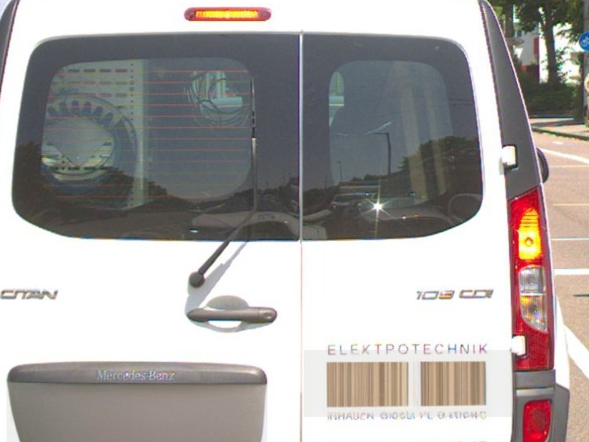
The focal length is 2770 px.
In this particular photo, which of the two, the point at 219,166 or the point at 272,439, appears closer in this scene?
the point at 272,439

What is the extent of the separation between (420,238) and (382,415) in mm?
471

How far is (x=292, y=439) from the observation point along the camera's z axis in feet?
24.0

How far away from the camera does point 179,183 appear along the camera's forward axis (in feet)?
30.1

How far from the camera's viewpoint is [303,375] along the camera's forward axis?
23.8 feet

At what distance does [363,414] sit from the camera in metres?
7.29

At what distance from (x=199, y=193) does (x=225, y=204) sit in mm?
302

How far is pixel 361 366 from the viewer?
23.9 ft

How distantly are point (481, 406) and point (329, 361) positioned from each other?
48 centimetres

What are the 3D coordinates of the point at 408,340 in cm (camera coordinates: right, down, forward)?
(30, 31, 732)

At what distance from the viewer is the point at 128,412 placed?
7.32 meters

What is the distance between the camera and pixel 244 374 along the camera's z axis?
7.27 meters

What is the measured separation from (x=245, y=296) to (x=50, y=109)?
75 centimetres

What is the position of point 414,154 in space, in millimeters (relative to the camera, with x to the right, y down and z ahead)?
(343, -189, 7931)

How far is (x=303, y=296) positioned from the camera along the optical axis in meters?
7.25

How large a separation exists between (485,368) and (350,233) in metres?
0.51

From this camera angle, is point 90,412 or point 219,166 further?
point 219,166

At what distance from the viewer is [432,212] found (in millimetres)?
7733

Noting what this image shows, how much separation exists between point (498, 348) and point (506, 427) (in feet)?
0.70

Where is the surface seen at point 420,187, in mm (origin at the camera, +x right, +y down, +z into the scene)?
(362, -96, 7932)
